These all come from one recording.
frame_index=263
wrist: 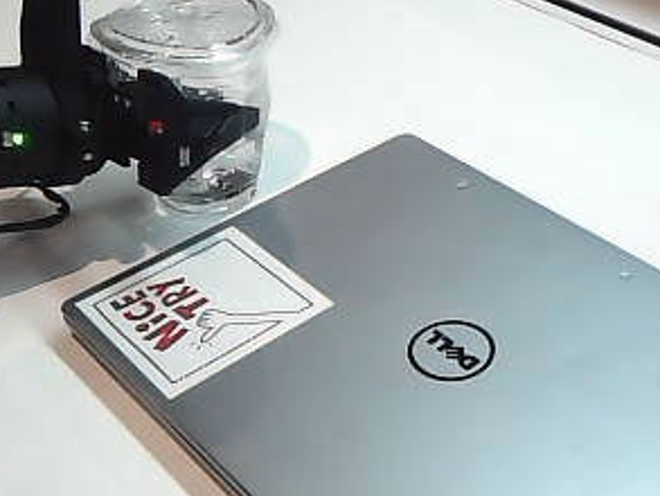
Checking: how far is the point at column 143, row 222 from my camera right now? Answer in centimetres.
60.2 centimetres

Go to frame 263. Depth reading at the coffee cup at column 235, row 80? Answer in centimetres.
55.6 centimetres

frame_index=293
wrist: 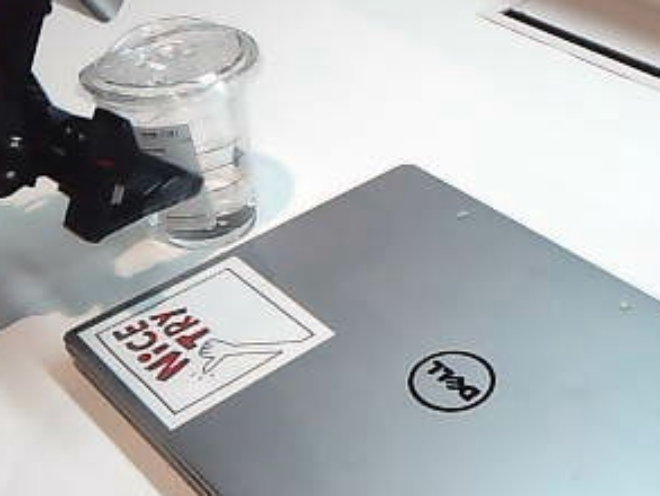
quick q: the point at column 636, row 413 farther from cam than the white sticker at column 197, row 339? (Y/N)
N

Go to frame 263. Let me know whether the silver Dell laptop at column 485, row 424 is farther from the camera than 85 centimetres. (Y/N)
N

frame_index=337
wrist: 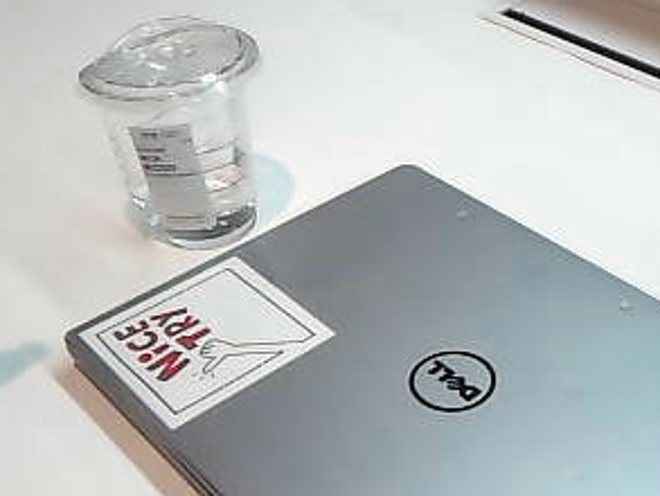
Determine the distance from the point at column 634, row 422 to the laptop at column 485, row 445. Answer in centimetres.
6.6 centimetres

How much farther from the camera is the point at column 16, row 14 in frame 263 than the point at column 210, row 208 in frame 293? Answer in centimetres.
25.8 centimetres

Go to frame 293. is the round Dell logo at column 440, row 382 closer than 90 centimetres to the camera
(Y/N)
Y

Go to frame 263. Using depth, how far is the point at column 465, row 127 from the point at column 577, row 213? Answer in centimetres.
11.7 centimetres

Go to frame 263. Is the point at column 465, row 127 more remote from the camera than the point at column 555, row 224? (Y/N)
Y

